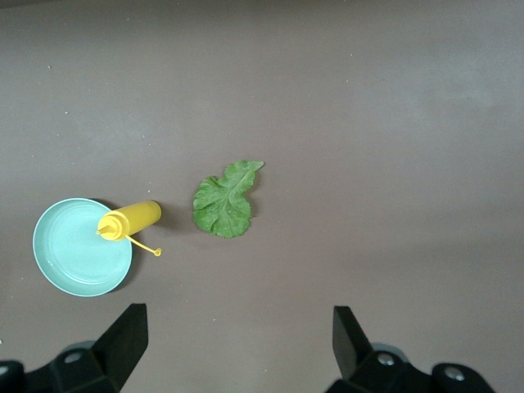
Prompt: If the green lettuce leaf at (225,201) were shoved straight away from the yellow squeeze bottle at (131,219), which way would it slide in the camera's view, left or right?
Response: right

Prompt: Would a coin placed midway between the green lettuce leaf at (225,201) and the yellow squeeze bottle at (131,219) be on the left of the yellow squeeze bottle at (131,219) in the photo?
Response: no

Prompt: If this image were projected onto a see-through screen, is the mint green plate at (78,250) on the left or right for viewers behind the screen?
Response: right

